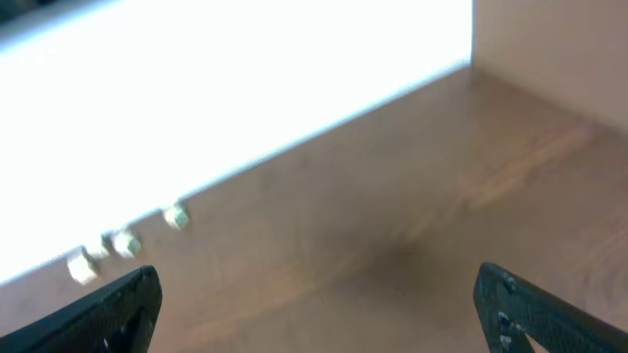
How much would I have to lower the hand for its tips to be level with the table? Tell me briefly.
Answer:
The drop is 33.0 centimeters.
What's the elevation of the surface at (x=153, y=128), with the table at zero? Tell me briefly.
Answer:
It's 15.5 centimeters up.
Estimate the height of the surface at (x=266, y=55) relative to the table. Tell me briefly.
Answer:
Its height is 19.2 centimeters.
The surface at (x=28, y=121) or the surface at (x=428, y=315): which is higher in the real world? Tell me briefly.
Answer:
It's the surface at (x=28, y=121).
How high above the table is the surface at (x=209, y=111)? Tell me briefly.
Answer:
It's 14.0 centimeters up.
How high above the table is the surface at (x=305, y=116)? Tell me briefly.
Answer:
It's 3.8 centimeters up.
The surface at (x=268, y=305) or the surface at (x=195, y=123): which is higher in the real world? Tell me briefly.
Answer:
The surface at (x=195, y=123) is higher.
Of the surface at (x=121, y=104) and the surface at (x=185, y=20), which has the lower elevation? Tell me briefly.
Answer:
The surface at (x=121, y=104) is lower.
